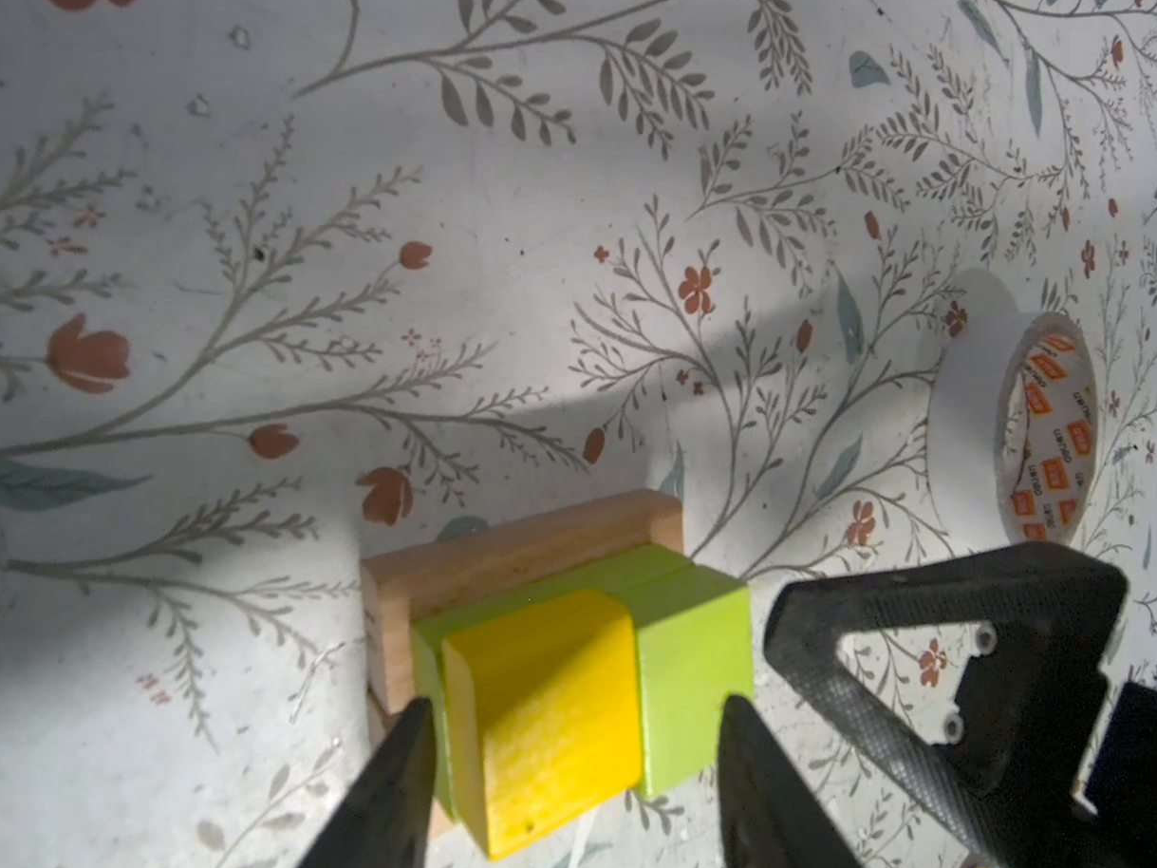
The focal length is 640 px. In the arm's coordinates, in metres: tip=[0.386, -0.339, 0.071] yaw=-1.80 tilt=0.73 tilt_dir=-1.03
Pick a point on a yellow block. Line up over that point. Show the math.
Yellow block: pixel (551, 723)
Where the gripper would land: (534, 711)
Offset right in the image: about 0.004 m
Offset up in the image: about -0.003 m
Image right, in the arm's axes = (cos(yaw), sin(yaw)) = (cos(-1.80), sin(-1.80)) = (-0.227, -0.974)
Image up, in the arm's axes = (-sin(yaw), cos(yaw)) = (0.974, -0.227)
Move = offset right * image right + offset up * image up = 0.004 * (-0.227, -0.974) + (-0.003) * (0.974, -0.227) = (-0.004, -0.003) m
Goal = tip + move = (0.386, -0.339) + (-0.004, -0.003) = (0.382, -0.342) m
Length of the move = sqrt((-0.004)^2 + (-0.003)^2) = 0.005 m
Already lined up (within 0.02 m)? 0.005 < 0.02, so yes
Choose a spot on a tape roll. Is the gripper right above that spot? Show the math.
Tape roll: pixel (1035, 432)
Where the gripper would land: (534, 711)
Offset right in the image: about 0.279 m
Offset up in the image: about 0.027 m
Image right, in the arm's axes = (cos(yaw), sin(yaw)) = (cos(-1.80), sin(-1.80)) = (-0.227, -0.974)
Image up, in the arm's axes = (-sin(yaw), cos(yaw)) = (0.974, -0.227)
Move = offset right * image right + offset up * image up = 0.279 * (-0.227, -0.974) + 0.027 * (0.974, -0.227) = (-0.037, -0.278) m
Goal = tip + move = (0.386, -0.339) + (-0.037, -0.278) = (0.349, -0.617) m
Length of the move = sqrt((-0.037)^2 + (-0.278)^2) = 0.280 m
Lined up (within 0.02 m)? 0.280 >= 0.02, so no
